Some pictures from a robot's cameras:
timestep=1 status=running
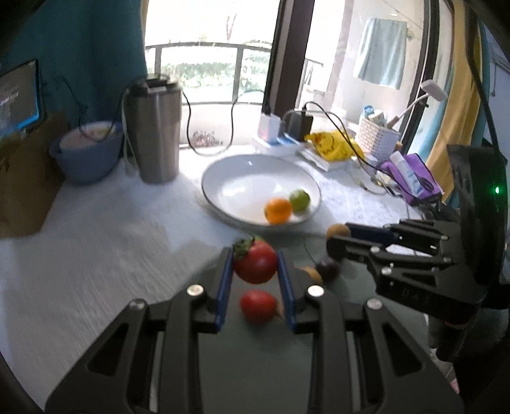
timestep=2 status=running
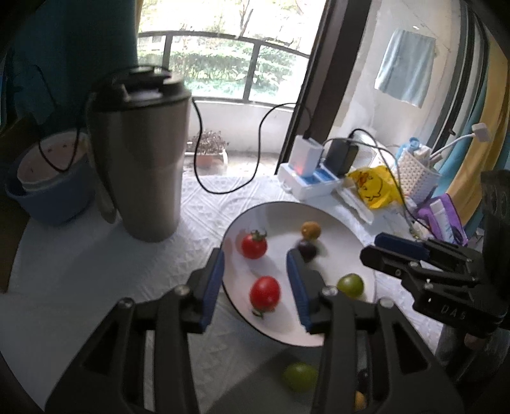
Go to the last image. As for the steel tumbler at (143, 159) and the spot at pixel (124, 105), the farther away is the steel tumbler at (143, 159).
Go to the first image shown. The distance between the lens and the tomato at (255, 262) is 11 cm.
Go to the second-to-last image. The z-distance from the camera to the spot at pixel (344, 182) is 37 cm.
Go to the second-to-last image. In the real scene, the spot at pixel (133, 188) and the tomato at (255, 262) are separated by 27 cm, point to point.
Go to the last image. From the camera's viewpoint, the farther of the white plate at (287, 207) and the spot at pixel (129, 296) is the white plate at (287, 207).
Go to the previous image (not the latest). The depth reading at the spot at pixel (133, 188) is 28 cm.
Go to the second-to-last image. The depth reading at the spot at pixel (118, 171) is 31 cm.
